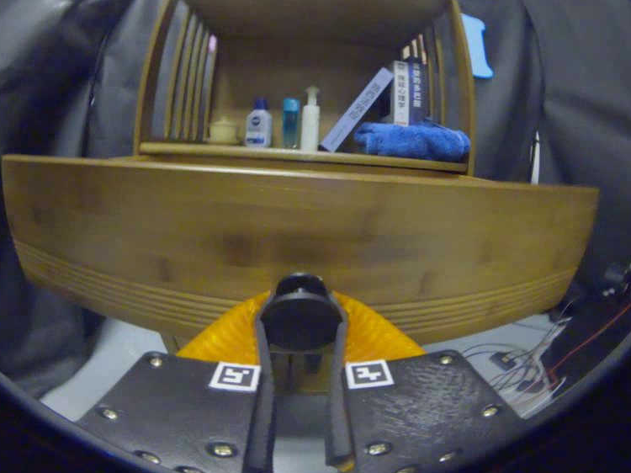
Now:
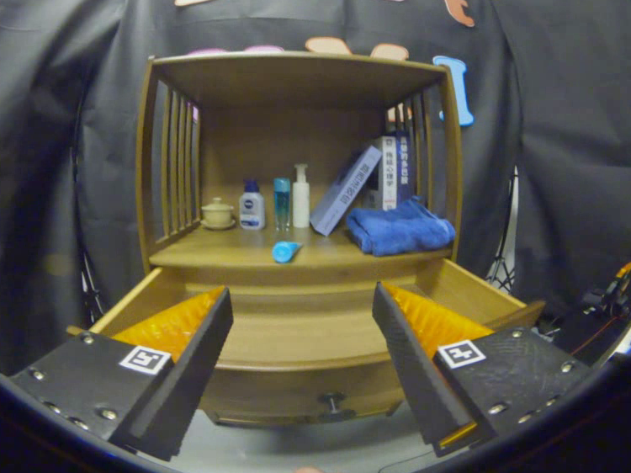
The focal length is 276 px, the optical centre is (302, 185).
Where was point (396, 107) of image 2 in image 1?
[410, 44]
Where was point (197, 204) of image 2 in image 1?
[204, 123]
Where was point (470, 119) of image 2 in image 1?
[489, 72]
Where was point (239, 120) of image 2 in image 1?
[255, 51]
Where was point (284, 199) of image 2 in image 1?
[293, 121]
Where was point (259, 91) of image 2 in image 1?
[275, 16]
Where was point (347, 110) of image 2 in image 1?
[362, 46]
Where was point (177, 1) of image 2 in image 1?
out of view
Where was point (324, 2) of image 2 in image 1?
out of view
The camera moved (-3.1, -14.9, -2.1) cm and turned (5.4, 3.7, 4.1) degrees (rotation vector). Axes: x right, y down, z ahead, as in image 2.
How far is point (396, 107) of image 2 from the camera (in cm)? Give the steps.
In image 1: (410, 44)
Lens distortion: too large to triangulate
Depth ~ 65.3 cm
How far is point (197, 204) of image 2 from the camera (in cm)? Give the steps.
In image 1: (204, 123)
Lens distortion: too large to triangulate
Depth ~ 69.3 cm
